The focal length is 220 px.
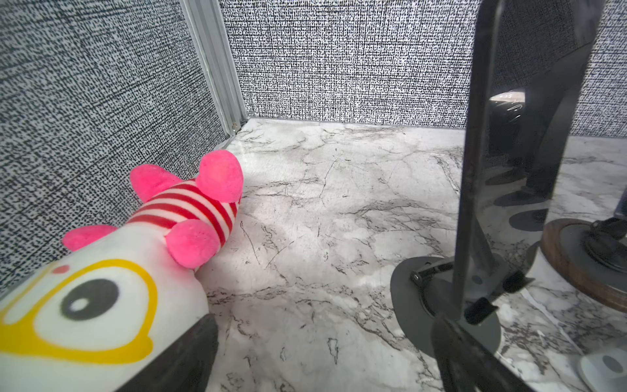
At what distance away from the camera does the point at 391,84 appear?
0.401m

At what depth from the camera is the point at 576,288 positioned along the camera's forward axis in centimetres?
19.1

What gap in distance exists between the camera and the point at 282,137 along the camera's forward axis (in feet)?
1.244

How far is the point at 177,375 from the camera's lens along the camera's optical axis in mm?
69

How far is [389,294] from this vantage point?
0.192 metres

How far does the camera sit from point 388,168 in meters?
0.313

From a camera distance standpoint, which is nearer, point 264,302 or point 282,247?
point 264,302

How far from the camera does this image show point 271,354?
0.164m

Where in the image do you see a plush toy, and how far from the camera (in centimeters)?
[101,298], 11.4 centimeters

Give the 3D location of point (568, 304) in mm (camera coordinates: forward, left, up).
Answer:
(184, -206, -81)

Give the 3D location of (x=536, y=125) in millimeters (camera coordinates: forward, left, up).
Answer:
(96, -93, 31)

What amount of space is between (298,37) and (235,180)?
12.21 inches

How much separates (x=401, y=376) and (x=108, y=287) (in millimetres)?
188

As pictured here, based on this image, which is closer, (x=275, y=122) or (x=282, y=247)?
(x=282, y=247)

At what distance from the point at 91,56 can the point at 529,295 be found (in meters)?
0.480

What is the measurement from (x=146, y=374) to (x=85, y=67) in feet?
1.034

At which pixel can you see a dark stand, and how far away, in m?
(417, 295), 0.189 m

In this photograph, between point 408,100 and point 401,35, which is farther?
point 408,100

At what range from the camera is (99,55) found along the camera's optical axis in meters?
0.240
